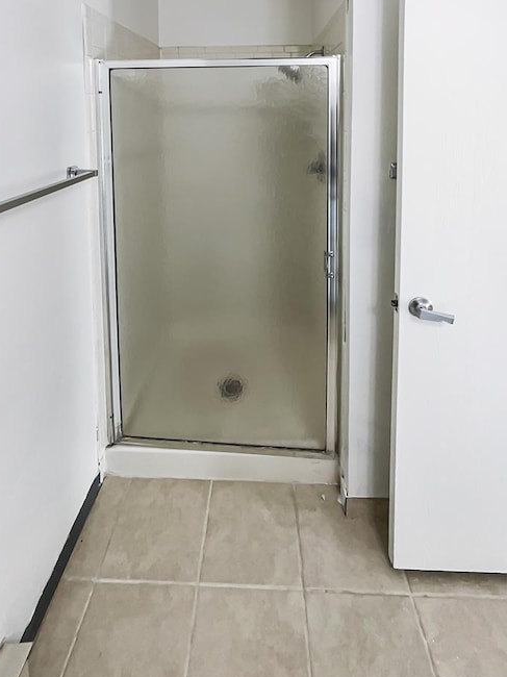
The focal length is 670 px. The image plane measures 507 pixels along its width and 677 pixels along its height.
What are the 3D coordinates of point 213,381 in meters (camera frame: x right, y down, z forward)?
(-0.15, 0.17, 2.61)

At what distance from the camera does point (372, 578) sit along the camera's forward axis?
80.9 inches

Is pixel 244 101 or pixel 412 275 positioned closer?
pixel 412 275

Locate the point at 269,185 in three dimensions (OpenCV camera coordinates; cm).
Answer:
(6, -54, 238)

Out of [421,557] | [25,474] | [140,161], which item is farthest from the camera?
[140,161]

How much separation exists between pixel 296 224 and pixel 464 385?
84cm

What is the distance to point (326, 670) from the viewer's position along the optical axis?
5.61 ft

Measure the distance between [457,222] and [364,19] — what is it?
0.73 metres

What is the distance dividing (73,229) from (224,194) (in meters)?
0.56

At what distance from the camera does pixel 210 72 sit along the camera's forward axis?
7.52 feet

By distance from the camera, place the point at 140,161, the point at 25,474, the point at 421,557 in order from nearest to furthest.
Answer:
the point at 25,474
the point at 421,557
the point at 140,161

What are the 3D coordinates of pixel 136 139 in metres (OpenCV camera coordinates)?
(-0.42, -0.72, 2.41)

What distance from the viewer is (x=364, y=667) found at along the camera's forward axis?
1.72 m

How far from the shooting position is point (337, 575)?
6.77 ft

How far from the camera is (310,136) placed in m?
2.32

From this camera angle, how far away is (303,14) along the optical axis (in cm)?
358

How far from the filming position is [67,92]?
2.04 meters

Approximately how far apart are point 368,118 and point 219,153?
1.79ft

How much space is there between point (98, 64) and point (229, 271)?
0.85 m

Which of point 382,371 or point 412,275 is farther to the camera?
point 382,371

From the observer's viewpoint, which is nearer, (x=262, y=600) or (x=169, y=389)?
(x=262, y=600)

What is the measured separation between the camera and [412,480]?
6.68ft

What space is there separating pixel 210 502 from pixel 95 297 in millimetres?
851
